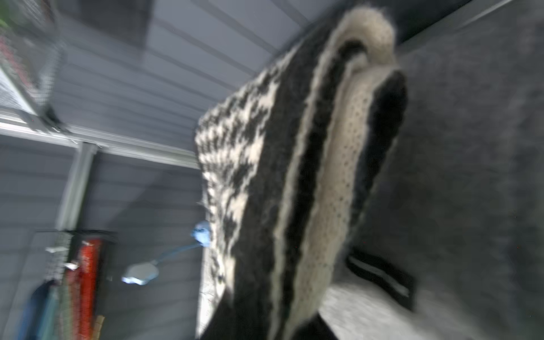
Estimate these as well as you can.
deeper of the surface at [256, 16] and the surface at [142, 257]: surface at [142, 257]
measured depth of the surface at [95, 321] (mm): 408
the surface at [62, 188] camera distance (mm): 501
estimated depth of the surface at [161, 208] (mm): 629
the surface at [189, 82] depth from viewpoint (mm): 332
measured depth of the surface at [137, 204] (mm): 595
